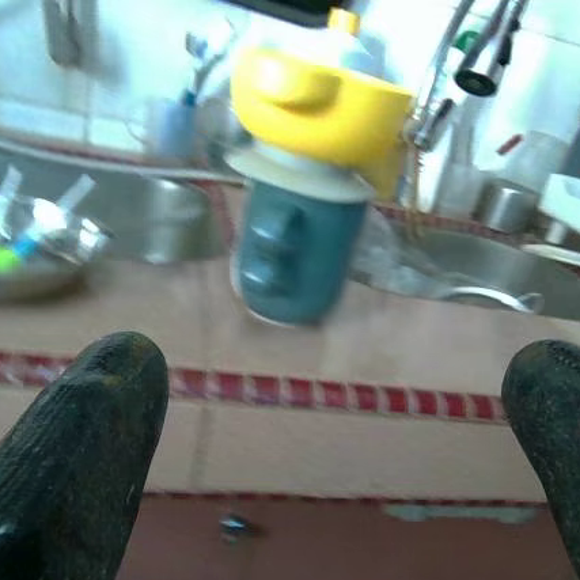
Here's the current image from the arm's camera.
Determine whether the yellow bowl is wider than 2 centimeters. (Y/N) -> Y.
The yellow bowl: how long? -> 9.9 centimeters.
